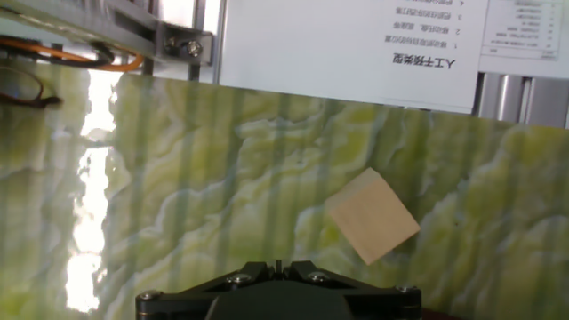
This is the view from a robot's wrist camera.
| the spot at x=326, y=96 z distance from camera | 0.341 m |
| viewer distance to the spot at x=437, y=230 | 0.347 m |
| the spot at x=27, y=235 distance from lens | 0.359 m |
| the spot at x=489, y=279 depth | 0.350 m |
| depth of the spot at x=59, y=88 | 0.347 m |
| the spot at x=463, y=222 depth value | 0.346 m |
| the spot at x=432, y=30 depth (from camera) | 0.333 m |
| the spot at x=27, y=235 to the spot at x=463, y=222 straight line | 0.383 m |
